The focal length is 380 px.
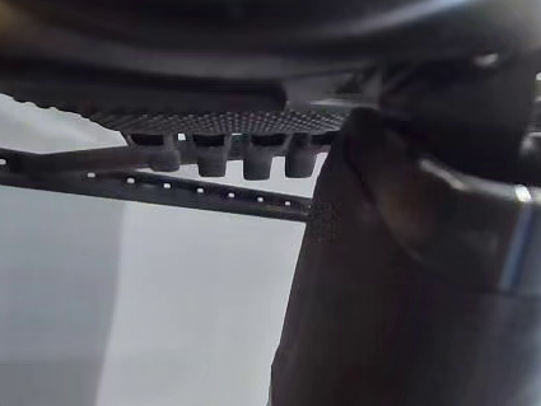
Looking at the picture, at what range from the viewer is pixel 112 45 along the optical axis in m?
0.046

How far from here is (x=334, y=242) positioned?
6.2 cm

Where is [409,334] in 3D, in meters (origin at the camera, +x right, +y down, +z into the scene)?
(0.018, 0.017, 0.052)

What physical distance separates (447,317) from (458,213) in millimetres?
13

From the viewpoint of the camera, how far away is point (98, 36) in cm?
4.4

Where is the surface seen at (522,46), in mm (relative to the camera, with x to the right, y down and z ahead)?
(32, -20, 51)

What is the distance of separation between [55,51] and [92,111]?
0.066 feet

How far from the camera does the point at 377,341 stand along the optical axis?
0.056 m

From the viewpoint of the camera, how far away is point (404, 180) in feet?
0.169

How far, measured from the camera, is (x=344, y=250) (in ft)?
0.199

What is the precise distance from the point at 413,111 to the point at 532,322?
3.0 cm

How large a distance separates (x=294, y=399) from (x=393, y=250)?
0.122ft

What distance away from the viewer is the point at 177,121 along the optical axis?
0.243ft

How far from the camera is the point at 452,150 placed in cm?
5.2

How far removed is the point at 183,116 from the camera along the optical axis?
0.070 m

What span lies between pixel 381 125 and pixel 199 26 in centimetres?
2.7

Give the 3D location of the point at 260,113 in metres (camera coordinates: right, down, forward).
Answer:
(-0.002, -0.016, 0.068)

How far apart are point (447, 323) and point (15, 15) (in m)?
0.064
